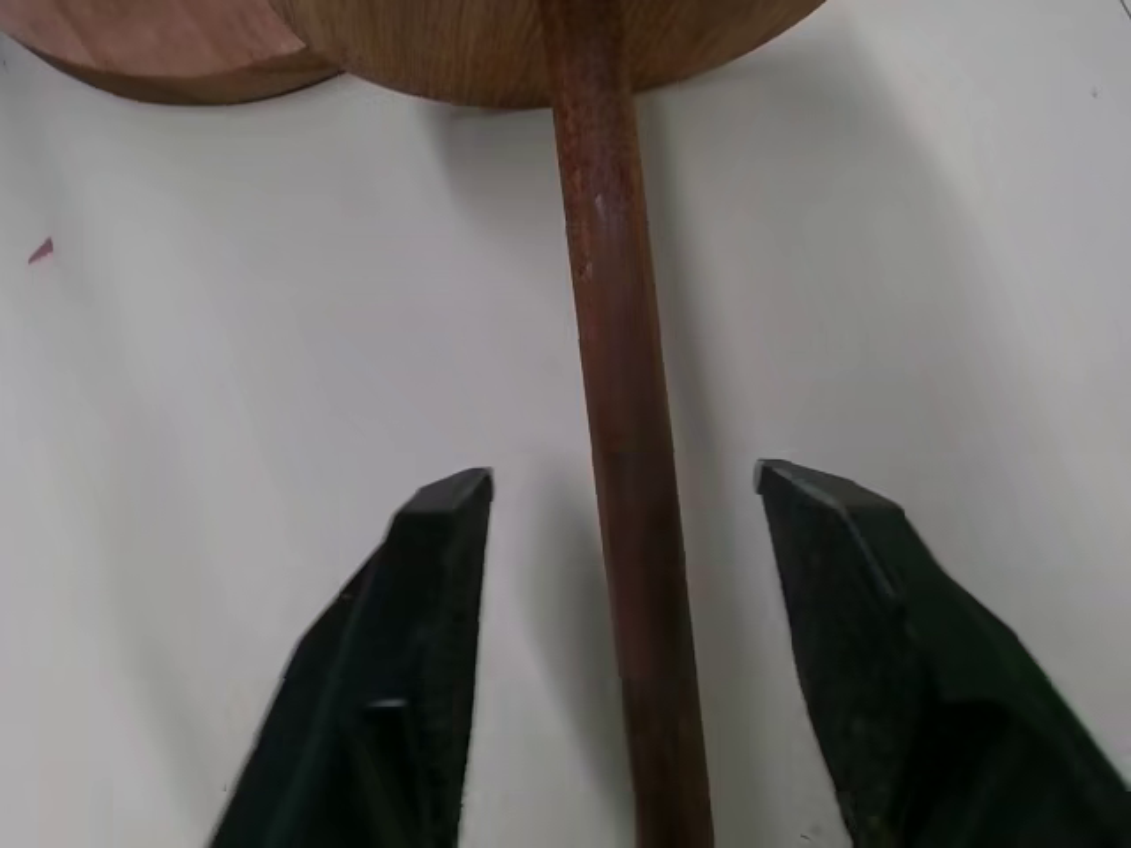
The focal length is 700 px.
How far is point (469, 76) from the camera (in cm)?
12.5
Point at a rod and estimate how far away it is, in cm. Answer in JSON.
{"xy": [601, 230], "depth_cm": 10.1}
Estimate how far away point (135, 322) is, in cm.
14.5
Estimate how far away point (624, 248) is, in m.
0.10
